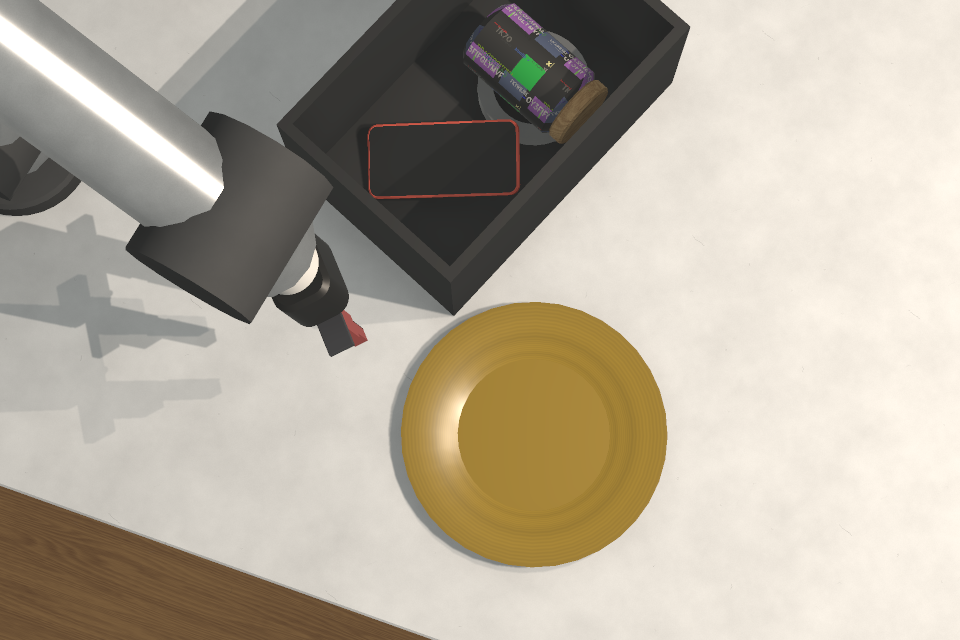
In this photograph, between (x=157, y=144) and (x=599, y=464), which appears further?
(x=599, y=464)

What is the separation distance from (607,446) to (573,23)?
398 millimetres

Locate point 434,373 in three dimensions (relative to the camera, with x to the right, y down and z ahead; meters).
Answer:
(-0.041, 0.048, 1.797)

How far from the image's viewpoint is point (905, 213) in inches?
72.17

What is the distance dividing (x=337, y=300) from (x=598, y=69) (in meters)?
0.44

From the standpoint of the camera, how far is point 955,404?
180.4 cm

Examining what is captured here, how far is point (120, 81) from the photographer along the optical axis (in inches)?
52.01

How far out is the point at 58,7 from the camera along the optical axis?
1868mm

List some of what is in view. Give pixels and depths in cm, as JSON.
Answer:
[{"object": "jar", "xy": [533, 72], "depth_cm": 175.4}]

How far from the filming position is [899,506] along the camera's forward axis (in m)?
1.79

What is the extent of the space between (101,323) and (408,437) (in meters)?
0.30

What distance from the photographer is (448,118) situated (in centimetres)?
184.6

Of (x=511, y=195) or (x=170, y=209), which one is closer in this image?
(x=170, y=209)

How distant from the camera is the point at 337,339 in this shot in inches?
61.44

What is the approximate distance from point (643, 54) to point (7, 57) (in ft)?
2.33

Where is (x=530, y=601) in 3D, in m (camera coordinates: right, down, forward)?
(0.045, 0.252, 1.776)

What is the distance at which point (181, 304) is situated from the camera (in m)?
1.82

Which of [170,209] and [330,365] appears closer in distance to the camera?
[170,209]
